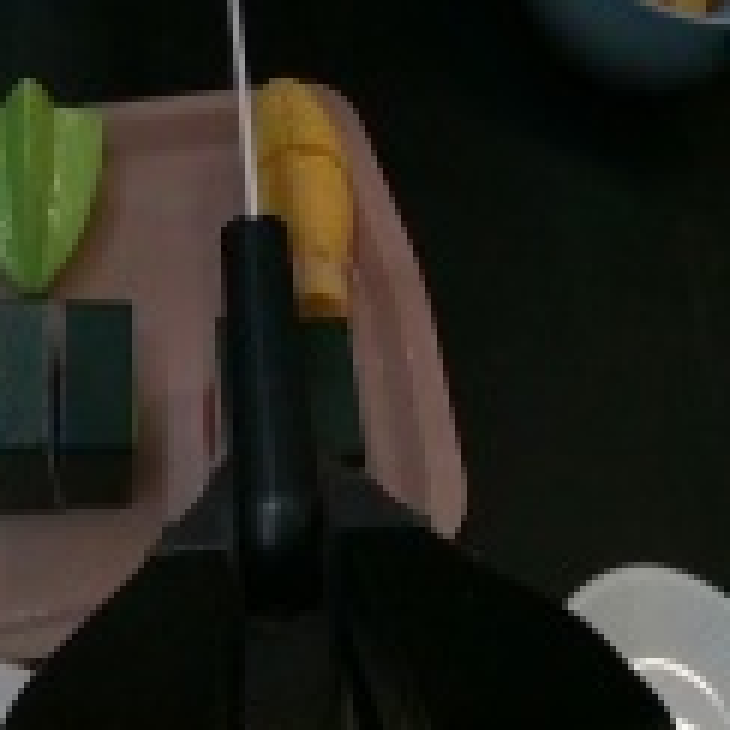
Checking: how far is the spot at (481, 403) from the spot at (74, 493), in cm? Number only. 14.2
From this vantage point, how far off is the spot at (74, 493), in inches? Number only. 10.7
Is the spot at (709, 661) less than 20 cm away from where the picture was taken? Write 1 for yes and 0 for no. 0
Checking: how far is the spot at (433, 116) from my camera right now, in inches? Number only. 15.0
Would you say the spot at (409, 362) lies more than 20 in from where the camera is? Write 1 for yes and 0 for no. 0
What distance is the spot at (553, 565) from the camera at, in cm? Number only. 31.8
